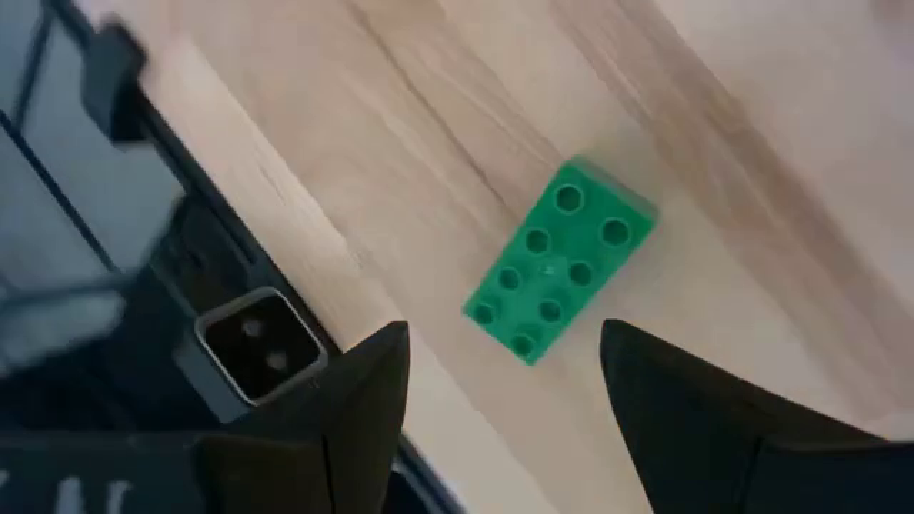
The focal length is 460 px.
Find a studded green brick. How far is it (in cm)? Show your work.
Location: (560, 260)
Endpoints: (518, 228), (598, 291)
Size in the image = sqrt((598 - 518)^2 + (291 - 228)^2) = 102 px
Real size: about 3.1 cm
Distance from the camera = focal length * real size / size in the image = 460 * 3.1 / 102 = 14.0 cm
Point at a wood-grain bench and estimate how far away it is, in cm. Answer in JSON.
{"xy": [743, 130], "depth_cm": 12.7}
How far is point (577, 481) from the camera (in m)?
0.187
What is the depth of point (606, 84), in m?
0.139
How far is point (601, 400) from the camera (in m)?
0.171
